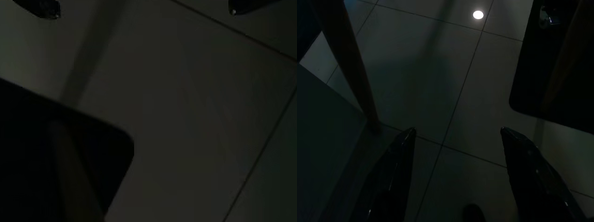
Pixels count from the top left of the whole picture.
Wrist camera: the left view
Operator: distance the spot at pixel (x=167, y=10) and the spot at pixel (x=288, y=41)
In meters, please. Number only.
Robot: 0.213
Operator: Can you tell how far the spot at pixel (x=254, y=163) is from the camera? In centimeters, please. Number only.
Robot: 80.8
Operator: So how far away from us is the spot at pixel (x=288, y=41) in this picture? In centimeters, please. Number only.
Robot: 73.2
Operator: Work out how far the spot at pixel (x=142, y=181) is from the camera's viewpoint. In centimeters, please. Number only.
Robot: 78.6
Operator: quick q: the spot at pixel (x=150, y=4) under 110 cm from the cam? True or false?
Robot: true
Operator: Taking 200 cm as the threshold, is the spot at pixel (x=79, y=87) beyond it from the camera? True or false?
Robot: false
